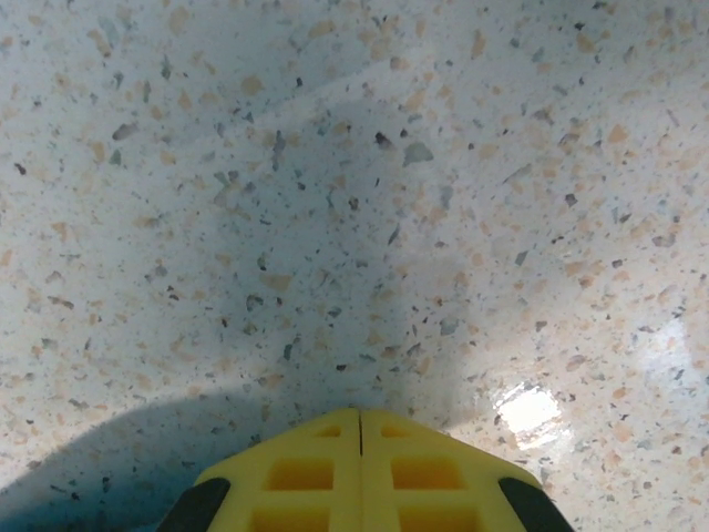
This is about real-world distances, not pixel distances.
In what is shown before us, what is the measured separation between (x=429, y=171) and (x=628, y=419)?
7.2 cm

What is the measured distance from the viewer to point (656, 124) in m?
0.082

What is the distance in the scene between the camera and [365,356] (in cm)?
9.1

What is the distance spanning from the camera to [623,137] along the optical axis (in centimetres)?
8.2

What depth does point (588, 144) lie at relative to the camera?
0.082m

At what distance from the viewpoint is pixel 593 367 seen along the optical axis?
93mm

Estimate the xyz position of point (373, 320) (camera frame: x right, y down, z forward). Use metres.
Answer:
(0.004, 0.010, 0.089)

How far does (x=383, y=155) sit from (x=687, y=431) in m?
0.093

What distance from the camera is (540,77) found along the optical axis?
79 mm

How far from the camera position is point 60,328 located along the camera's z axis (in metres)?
0.087

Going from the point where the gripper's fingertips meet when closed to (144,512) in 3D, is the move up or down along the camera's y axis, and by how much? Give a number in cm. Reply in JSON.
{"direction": "down", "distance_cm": 2.1}

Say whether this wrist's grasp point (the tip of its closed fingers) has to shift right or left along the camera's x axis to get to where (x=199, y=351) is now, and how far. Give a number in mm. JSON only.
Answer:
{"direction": "left", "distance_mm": 34}

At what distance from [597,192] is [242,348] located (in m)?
0.078

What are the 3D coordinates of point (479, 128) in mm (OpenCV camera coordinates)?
(23, -27, 81)

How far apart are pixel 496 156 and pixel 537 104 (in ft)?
0.039

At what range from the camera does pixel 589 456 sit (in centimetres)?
9.8

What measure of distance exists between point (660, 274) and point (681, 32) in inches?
1.79

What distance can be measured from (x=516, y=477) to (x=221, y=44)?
86 mm

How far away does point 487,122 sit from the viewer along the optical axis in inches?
3.18

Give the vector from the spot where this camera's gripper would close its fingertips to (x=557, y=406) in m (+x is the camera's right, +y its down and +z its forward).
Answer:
(0.043, -0.005, 0.002)

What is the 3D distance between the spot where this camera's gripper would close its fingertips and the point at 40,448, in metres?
0.070

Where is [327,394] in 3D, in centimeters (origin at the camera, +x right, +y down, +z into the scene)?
(-0.6, 2.6, 9.2)
